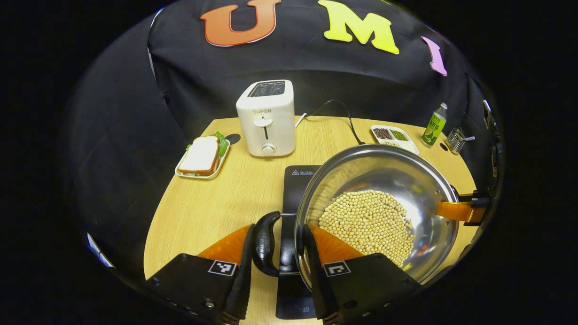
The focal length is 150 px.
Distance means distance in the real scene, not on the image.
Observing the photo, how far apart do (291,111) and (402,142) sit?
1.233 ft

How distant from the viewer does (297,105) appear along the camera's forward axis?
0.54m

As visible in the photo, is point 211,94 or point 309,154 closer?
point 309,154

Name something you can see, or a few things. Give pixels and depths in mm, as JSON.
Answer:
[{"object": "black induction cooktop", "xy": [298, 179], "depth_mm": 253}, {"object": "sandwich plate", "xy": [202, 157], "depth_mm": 307}, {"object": "white toaster", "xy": [266, 117], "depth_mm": 266}, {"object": "wooden table", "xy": [211, 203], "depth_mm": 266}]

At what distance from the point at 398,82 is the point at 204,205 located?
819 millimetres

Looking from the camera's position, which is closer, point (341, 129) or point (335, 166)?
point (335, 166)

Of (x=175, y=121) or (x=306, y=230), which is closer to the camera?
(x=306, y=230)

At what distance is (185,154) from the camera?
33.2 cm

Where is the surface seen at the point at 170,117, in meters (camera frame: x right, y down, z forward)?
(-0.506, -0.223, 0.468)

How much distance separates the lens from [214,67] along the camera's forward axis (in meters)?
0.38

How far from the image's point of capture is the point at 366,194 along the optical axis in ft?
0.68

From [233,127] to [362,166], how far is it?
0.41 metres

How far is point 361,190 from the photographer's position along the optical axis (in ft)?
0.69

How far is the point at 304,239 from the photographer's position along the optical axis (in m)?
0.11

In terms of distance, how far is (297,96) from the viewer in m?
0.51

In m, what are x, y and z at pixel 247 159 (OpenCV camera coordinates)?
(-0.099, -0.007, 0.351)

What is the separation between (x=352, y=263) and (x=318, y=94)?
570 mm

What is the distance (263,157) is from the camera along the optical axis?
356mm
